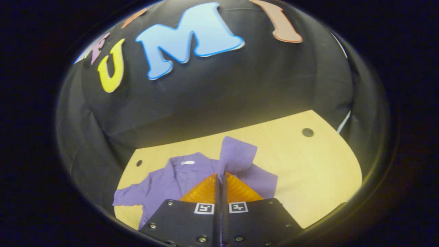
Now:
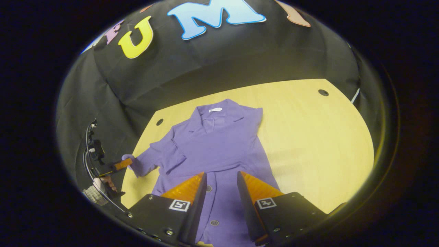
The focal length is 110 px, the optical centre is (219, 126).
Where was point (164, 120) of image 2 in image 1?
[143, 162]
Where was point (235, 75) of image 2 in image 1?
[208, 121]
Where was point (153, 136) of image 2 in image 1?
[133, 177]
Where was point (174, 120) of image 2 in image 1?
[152, 164]
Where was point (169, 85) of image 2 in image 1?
[144, 128]
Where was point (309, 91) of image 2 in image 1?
[291, 133]
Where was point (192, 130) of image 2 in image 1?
[167, 180]
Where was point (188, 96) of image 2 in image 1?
[164, 139]
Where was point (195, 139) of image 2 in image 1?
[168, 193]
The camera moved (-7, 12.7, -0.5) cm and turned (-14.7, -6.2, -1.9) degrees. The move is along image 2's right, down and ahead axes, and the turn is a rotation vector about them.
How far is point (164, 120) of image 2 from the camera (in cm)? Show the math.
In image 1: (143, 162)
Lens distortion: too large to triangulate
Depth ≈ 59.5 cm
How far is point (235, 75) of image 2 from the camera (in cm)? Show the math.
In image 1: (208, 121)
Lens distortion: too large to triangulate
Depth ≈ 48.2 cm
